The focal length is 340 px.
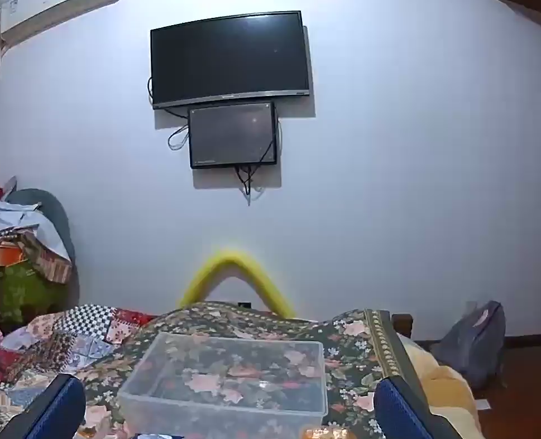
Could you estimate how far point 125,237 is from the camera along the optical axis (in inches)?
66.24

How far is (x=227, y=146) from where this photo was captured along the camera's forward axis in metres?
1.514

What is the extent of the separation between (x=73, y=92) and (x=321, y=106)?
131.0 centimetres

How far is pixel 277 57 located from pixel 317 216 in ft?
2.489

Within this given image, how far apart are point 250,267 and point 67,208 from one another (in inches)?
42.07

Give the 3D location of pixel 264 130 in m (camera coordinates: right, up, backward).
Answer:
(-0.020, 0.396, -1.493)

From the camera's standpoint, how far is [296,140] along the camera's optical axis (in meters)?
1.566

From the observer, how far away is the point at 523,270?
153.8 cm

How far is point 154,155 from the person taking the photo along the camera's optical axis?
5.329ft

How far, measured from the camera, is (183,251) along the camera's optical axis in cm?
166.9

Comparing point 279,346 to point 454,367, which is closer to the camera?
point 279,346

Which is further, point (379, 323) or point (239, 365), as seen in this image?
point (379, 323)

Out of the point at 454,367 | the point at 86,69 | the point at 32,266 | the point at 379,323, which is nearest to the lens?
the point at 379,323

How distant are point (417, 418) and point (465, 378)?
1.494 m

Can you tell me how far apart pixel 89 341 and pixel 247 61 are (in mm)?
1320

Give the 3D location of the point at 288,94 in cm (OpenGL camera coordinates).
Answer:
(9.2, 56.1, -147.4)

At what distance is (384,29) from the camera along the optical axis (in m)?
1.455

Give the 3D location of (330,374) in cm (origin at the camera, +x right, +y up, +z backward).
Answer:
(11.0, -26.1, -54.6)

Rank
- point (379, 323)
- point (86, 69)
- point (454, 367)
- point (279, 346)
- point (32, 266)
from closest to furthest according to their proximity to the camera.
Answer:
point (279, 346) < point (379, 323) < point (454, 367) < point (32, 266) < point (86, 69)

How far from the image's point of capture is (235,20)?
1440 mm

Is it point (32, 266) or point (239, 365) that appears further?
point (32, 266)

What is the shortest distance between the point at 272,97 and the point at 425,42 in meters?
0.848

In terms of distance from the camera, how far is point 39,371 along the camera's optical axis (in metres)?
0.764
